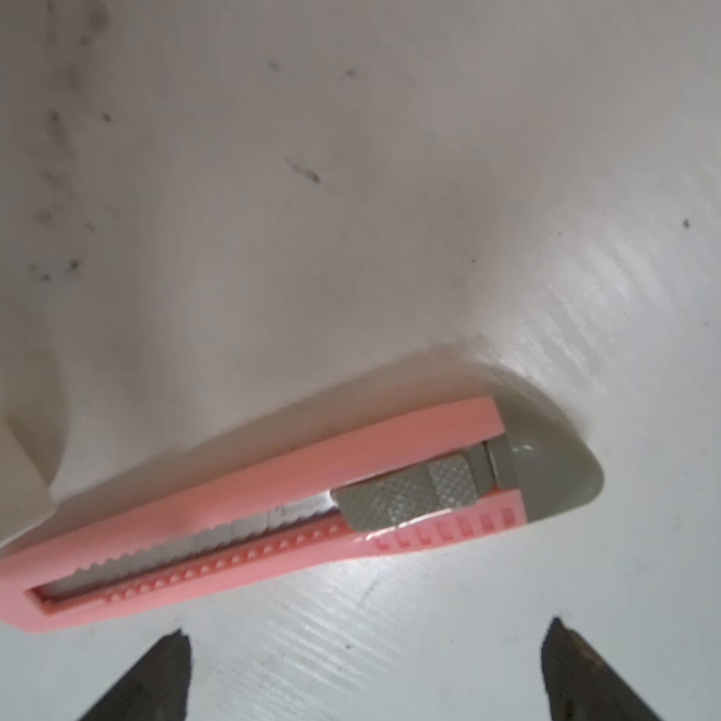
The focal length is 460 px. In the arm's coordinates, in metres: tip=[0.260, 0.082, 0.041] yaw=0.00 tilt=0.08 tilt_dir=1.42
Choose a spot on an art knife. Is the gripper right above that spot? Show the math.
Art knife: pixel (263, 524)
Where the gripper would land: (360, 548)
Gap right in the image ≈ -0.025 m
Gap up in the image ≈ 0.013 m
Image right, in the arm's axes = (cos(yaw), sin(yaw)) = (cos(0.00), sin(0.00)) = (1.000, 0.000)
Image up, in the arm's axes = (-sin(yaw), cos(yaw)) = (0.000, 1.000)
Move = gap right * image right + gap up * image up = -0.025 * (1.000, 0.000) + 0.013 * (0.000, 1.000) = (-0.025, 0.013) m
New position = tip + move = (0.260, 0.082) + (-0.025, 0.013) = (0.235, 0.095) m
Length of the move = sqrt((-0.025)^2 + 0.013^2) = 0.028 m
Lined up (within 0.02 m)? 0.028 >= 0.02, so no
